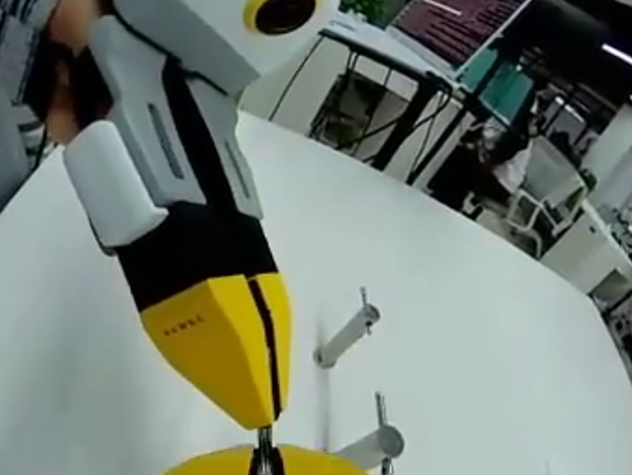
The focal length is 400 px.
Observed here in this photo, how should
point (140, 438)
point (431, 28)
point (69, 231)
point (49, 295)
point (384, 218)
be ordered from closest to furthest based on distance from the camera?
point (140, 438)
point (49, 295)
point (69, 231)
point (384, 218)
point (431, 28)

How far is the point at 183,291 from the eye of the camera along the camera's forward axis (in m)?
0.091

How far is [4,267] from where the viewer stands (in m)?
0.201

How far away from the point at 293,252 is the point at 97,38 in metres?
0.284

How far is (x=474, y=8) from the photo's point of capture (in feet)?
1.913

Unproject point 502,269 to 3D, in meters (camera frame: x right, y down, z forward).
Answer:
(0.316, 0.046, 0.613)

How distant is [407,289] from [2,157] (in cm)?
40.5

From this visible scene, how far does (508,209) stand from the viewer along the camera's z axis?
2173mm

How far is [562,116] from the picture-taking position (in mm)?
4825

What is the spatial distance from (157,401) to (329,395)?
122 mm

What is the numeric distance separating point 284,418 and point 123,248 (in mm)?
185

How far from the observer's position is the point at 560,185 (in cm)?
242.9

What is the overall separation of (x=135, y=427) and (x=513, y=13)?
0.707 metres

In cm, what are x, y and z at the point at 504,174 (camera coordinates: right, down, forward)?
(110.0, -37.8, 209.3)

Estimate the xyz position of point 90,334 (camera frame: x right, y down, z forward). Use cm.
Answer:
(-13.5, 5.8, 20.6)

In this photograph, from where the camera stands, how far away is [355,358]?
1.001 ft

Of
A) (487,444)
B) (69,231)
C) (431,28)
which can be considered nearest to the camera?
(69,231)

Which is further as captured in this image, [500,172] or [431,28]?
[500,172]

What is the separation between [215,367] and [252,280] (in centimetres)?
3.6

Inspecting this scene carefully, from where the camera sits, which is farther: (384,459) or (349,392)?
(349,392)

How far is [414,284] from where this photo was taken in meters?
0.430

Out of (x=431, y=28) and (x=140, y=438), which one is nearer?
(x=140, y=438)

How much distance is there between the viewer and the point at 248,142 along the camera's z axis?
1.557 ft
